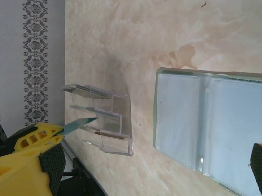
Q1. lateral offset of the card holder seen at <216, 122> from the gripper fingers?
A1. Right 54 millimeters.

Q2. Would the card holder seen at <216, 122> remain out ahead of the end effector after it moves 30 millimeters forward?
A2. Yes.

